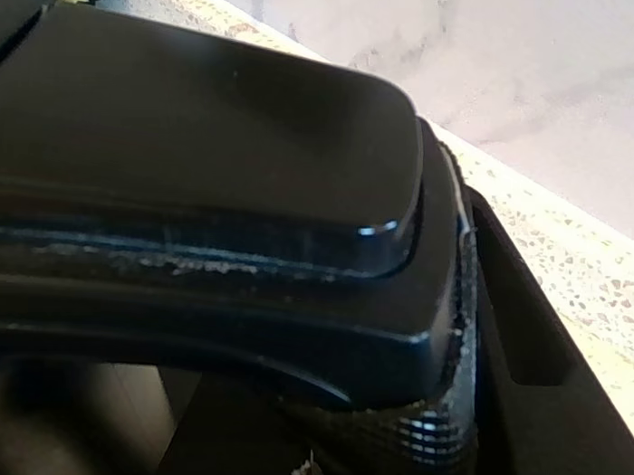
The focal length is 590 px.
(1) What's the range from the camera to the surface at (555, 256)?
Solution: 0.252 m.
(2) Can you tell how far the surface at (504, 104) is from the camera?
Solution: 0.246 m.
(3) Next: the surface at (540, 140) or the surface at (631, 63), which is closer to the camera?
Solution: The surface at (631, 63).
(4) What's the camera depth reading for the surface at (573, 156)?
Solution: 0.236 m.
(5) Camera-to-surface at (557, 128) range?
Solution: 0.234 m.
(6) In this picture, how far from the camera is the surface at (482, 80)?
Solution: 0.247 m.
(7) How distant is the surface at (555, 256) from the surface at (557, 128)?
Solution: 0.056 m.
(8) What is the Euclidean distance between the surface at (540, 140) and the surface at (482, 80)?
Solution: 0.036 m.
